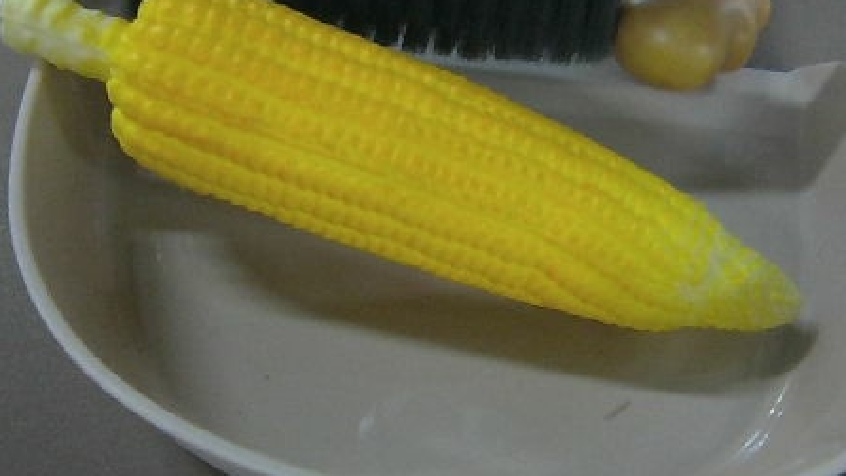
Operator: To switch this shot from landscape to portrait, suppose you rotate it a quarter turn to the right, clockwise. Would the tan ginger root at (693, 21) then sit below or above the yellow corn cob?
Robot: below
Operator: If the left half of the photo were blacked out, could you still see the yellow corn cob?
Robot: no
Operator: Is the strip of image to the left of the tan ginger root narrower than the strip to its right?
Robot: no
Operator: If a scanner read this picture from top to bottom, which of the tan ginger root or the yellow corn cob would get scanned first?
Robot: the tan ginger root
